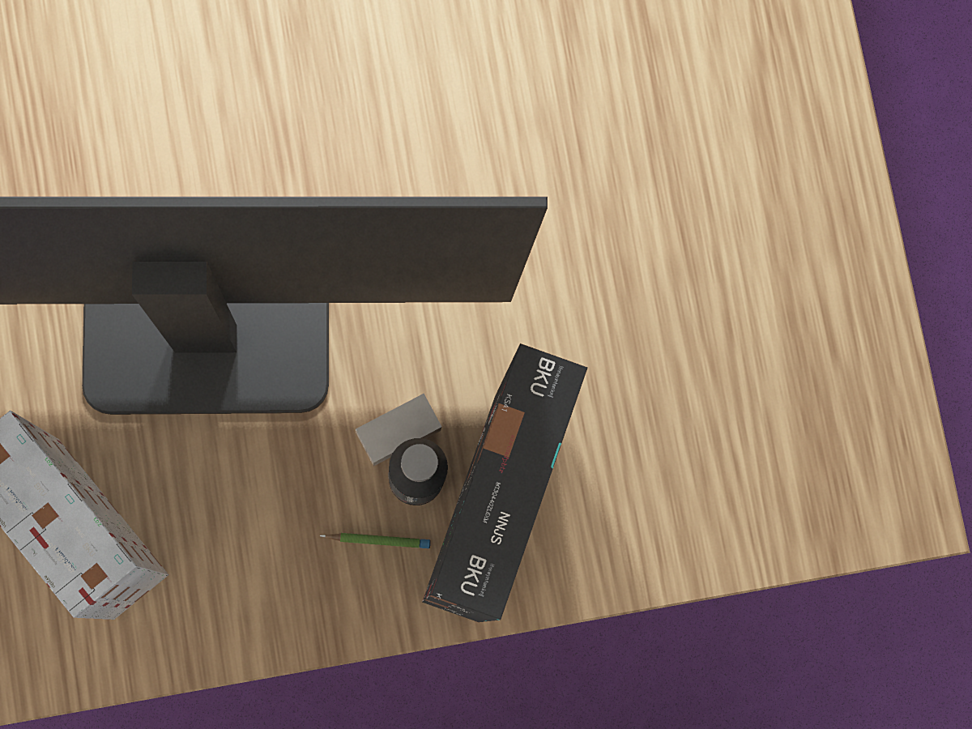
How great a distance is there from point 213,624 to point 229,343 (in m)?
0.249

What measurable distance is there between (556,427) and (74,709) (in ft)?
1.763

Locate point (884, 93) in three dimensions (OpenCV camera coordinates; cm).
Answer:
(59.7, -40.5, 256.6)

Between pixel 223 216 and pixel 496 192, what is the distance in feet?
1.582

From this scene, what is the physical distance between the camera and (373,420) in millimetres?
1523

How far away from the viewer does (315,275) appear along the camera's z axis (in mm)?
1349

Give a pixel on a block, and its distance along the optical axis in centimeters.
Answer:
(398,428), 152.3 centimeters

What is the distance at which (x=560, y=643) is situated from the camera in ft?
7.913

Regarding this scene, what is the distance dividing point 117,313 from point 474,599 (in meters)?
0.493

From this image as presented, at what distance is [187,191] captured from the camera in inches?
62.08

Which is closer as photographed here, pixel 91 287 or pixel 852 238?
pixel 91 287

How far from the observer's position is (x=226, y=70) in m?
1.597

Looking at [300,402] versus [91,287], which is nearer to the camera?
[91,287]

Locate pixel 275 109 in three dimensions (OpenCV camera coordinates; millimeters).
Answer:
(-195, -237, 1594)

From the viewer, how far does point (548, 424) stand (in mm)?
1266

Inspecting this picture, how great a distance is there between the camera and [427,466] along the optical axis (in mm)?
1406

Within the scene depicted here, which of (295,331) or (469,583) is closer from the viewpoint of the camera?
(469,583)

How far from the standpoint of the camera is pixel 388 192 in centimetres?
158.8
